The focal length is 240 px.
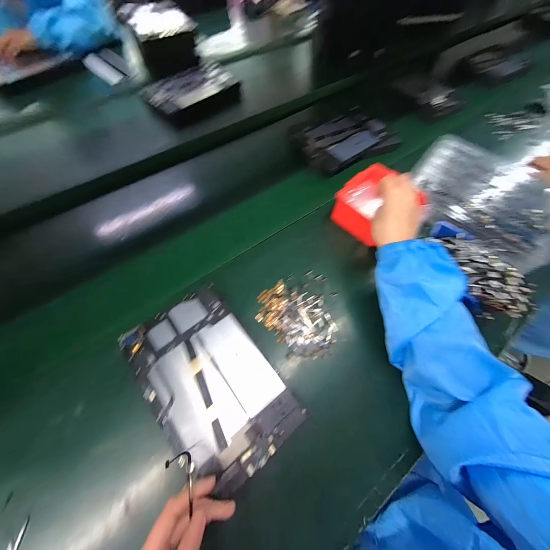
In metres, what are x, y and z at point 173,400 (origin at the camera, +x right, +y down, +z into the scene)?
(-0.129, 0.160, 0.302)

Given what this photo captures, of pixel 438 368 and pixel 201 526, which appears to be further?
pixel 438 368

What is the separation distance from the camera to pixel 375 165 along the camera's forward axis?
1.493 ft

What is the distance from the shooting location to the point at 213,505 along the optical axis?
22.7 cm

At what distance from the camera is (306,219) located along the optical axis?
1.562 feet

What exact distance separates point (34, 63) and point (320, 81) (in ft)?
2.953

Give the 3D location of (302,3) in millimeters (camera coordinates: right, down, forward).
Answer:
(108, -1078, 942)

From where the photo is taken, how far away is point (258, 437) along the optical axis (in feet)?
0.937

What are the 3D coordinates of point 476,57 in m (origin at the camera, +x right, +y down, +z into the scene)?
(0.672, -0.726, 0.791)

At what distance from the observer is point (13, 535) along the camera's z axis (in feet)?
1.369

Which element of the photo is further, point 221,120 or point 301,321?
point 221,120

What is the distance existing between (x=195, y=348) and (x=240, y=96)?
2.350 feet

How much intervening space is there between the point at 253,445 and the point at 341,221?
0.379m

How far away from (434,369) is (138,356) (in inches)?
15.05

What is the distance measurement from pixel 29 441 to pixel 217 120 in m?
0.846

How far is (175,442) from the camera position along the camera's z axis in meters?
0.283

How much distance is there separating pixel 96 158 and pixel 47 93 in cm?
30.7

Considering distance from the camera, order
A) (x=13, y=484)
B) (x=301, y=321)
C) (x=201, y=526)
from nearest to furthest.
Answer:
(x=201, y=526) < (x=301, y=321) < (x=13, y=484)

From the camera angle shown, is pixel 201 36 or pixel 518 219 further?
pixel 201 36

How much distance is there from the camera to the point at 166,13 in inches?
26.55

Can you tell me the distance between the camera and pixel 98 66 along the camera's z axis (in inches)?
26.39

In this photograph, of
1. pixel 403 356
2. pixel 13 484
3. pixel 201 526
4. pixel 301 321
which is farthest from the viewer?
pixel 13 484

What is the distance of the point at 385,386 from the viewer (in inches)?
14.00
